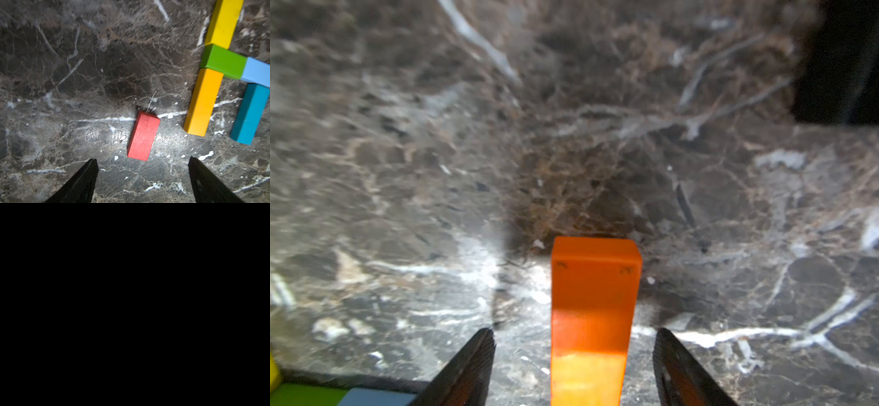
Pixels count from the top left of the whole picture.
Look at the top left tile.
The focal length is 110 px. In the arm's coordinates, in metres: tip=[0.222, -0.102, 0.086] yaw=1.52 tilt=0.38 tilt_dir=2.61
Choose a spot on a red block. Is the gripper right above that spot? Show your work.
Red block: pixel (143, 136)
Where the gripper would land: (133, 131)
Gap right in the picture ≈ 0.013 m
Gap up in the picture ≈ -0.006 m
Picture right, in the arm's axes = (cos(yaw), sin(yaw)) = (cos(1.52), sin(1.52)) = (0.051, 0.999)
Picture up, in the arm's axes = (-sin(yaw), cos(yaw)) = (-0.999, 0.051)
Move = gap right × picture right + gap up × picture up = 0.013 × (0.051, 0.999) + (-0.006) × (-0.999, 0.051) = (0.007, 0.013) m
New position = tip + move = (0.222, -0.102) + (0.007, 0.013) = (0.229, -0.089) m
Length of the move = √(0.007² + 0.013²) = 0.015 m
Lined up (within 0.02 m)? 0.015 < 0.02, so yes
